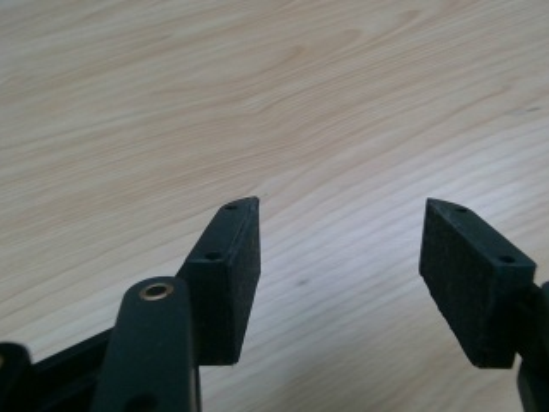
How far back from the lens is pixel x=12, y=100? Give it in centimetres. Roughly 23.8 centimeters.
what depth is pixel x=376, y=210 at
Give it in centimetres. Depth: 16.9 centimeters.
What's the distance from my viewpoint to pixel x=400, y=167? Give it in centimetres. I'd say 18.1 centimeters.
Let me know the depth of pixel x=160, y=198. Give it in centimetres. Around 18.6 centimeters.
